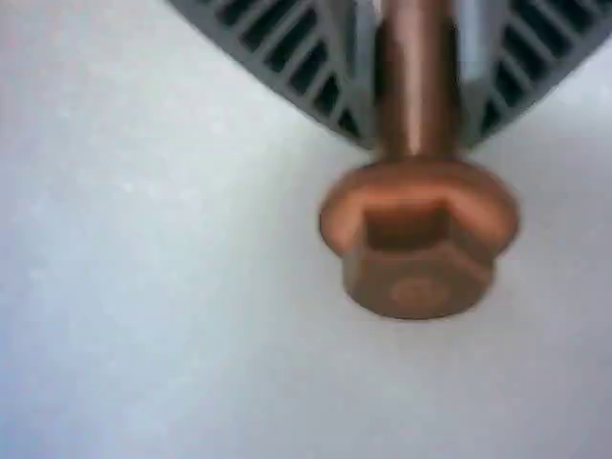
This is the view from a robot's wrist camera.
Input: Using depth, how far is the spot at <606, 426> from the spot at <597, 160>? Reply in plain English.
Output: From the spot at <606, 426> to the spot at <597, 160> it is 9.8 centimeters.
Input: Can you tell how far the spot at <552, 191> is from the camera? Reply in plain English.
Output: The spot at <552, 191> appears at a camera distance of 10.9 centimeters.
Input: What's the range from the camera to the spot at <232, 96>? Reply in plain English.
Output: Measured from the camera, the spot at <232, 96> is 10.3 centimeters away.
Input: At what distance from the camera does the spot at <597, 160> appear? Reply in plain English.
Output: In this image, the depth of the spot at <597, 160> is roughly 10.5 centimeters.
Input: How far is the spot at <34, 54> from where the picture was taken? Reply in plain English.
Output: The distance from the camera to the spot at <34, 54> is 10.2 centimeters.
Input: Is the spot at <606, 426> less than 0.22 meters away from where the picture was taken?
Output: yes
